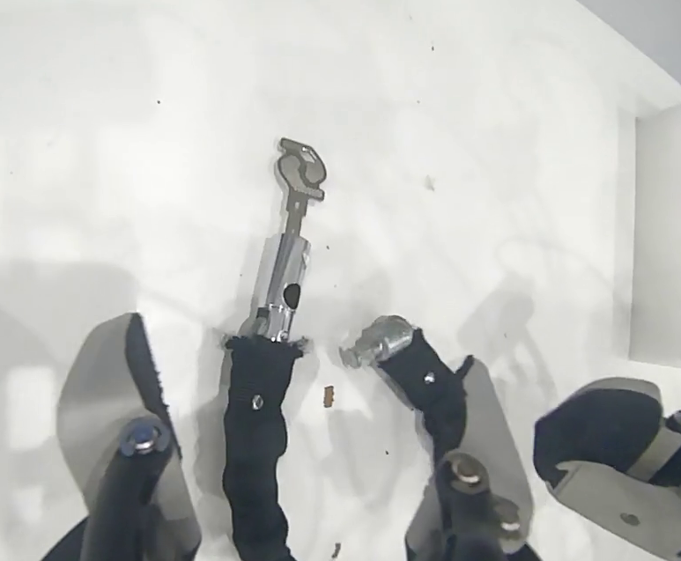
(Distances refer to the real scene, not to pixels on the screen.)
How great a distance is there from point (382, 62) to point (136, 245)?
17.1 cm

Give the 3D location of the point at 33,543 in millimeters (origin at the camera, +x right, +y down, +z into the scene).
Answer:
(-116, 98, 128)

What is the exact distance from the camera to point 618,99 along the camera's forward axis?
387 millimetres

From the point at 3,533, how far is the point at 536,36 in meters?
0.42

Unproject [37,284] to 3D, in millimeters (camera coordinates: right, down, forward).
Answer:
(-115, 0, 147)

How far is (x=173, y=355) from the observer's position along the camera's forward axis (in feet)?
0.56

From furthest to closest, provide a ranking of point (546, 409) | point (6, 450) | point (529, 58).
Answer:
point (529, 58) > point (546, 409) > point (6, 450)

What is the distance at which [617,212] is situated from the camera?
36.8 centimetres

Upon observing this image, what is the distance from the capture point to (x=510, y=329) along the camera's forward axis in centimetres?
28.5

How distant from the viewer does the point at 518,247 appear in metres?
0.30

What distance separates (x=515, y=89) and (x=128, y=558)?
0.34 meters

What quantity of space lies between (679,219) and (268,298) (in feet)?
1.11

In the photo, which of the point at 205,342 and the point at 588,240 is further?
the point at 588,240

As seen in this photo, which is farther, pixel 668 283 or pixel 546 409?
pixel 668 283

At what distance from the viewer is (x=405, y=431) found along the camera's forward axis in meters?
0.23

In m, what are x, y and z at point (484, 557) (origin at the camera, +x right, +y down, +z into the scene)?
(0.026, 0.048, 0.069)

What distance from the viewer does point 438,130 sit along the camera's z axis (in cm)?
27.2

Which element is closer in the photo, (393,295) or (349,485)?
(349,485)

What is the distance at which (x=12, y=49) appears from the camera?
0.515 feet

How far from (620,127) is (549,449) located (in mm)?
313

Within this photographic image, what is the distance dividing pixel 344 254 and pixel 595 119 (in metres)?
0.26

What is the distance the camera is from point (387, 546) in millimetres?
213

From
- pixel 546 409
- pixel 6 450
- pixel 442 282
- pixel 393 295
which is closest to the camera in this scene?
pixel 6 450
